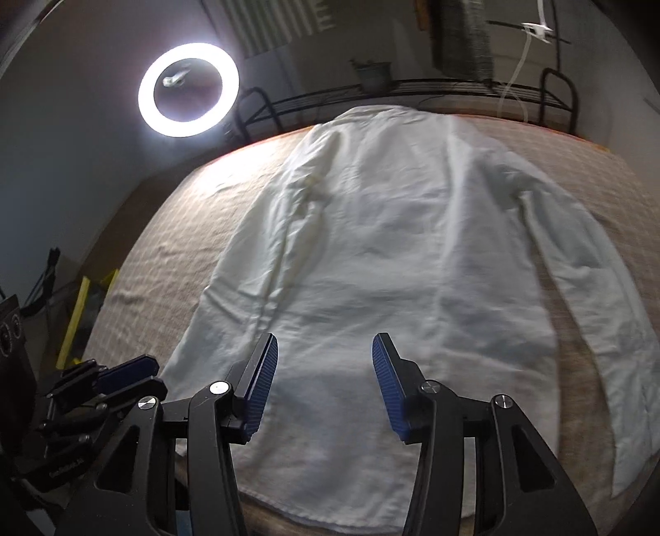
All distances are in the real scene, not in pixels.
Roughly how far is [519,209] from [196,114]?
70.3cm

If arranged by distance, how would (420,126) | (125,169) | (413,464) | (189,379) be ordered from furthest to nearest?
1. (125,169)
2. (420,126)
3. (189,379)
4. (413,464)

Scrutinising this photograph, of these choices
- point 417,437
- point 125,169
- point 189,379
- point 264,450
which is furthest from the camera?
point 125,169

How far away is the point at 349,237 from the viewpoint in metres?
0.264

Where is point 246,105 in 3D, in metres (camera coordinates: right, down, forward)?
(-0.394, -0.859, 1.036)

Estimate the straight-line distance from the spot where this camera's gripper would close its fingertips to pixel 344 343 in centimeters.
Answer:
7.2

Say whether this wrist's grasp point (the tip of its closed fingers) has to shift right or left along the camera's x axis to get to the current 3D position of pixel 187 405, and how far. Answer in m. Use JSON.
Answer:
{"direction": "left", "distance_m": 0.048}

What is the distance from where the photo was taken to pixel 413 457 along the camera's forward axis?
13.1 centimetres

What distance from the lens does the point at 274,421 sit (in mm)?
176

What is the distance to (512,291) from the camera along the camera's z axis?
175 mm

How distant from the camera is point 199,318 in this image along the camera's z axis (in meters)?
0.271

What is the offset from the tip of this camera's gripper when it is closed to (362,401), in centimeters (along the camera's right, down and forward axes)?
(2.6, 5.5, 3.6)

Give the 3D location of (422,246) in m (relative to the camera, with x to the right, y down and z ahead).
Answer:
(0.091, -0.026, 0.223)

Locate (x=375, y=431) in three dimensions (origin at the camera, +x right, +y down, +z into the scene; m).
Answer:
(0.035, 0.109, 0.151)

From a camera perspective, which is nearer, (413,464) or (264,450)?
(413,464)

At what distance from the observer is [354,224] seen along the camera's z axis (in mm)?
272

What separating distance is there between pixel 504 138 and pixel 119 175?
268.4cm

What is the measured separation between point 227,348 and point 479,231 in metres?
0.270

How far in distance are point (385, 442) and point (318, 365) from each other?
0.080m

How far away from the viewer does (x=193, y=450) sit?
0.049 m

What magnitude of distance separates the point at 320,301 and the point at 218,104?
59.9 cm

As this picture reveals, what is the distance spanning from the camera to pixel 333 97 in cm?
89.7

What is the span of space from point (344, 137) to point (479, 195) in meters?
0.270

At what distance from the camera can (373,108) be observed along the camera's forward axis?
43.5 centimetres

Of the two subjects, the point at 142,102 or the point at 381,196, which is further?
the point at 142,102

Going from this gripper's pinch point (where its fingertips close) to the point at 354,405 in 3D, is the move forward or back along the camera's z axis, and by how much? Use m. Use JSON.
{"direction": "forward", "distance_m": 0.036}
